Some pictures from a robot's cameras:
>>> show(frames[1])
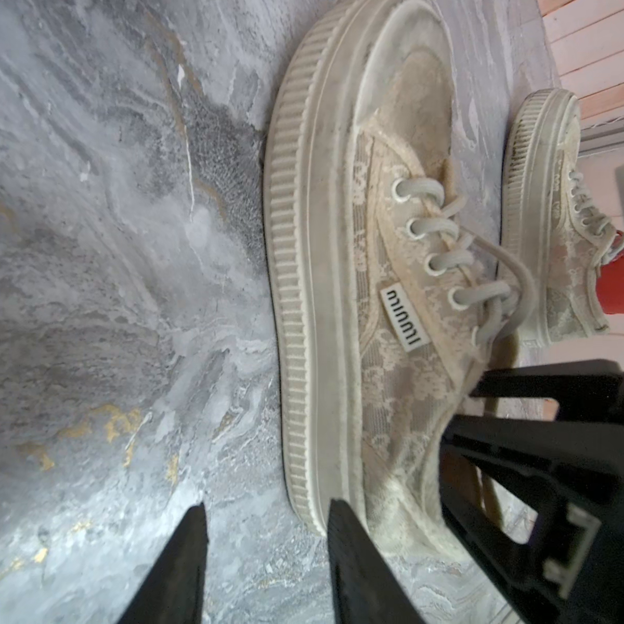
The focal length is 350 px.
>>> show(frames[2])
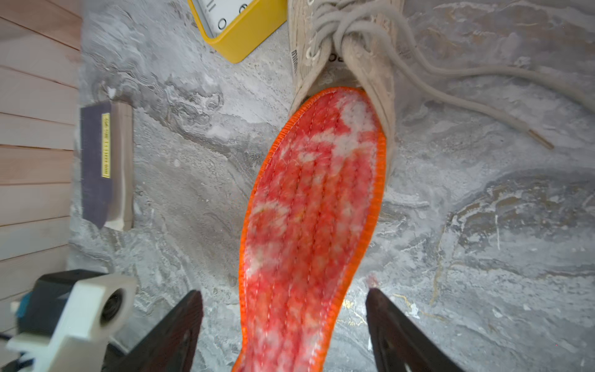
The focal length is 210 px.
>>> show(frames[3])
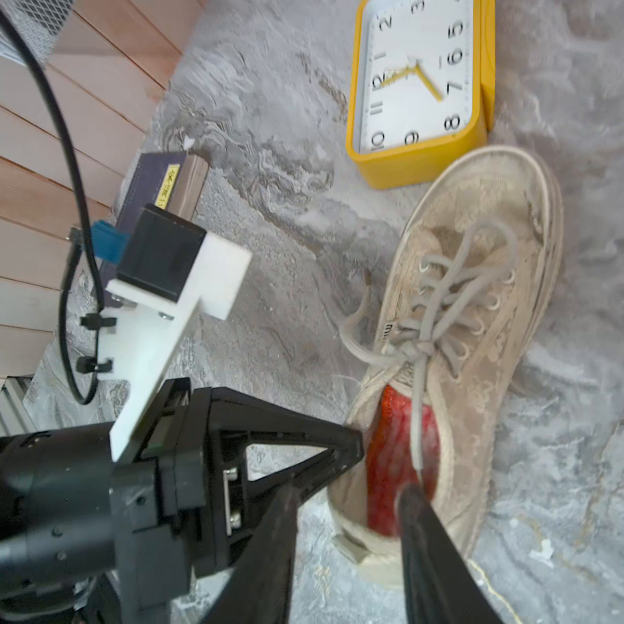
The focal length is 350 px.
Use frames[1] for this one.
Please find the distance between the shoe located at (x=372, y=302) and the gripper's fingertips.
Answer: Looks like 8.2cm.
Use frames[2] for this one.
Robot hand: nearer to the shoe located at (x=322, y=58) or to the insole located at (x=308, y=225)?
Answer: It would be the insole.
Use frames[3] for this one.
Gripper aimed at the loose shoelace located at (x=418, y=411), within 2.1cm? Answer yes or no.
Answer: no
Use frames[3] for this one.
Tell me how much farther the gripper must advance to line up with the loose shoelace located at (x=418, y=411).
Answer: Looks like 6.5cm.
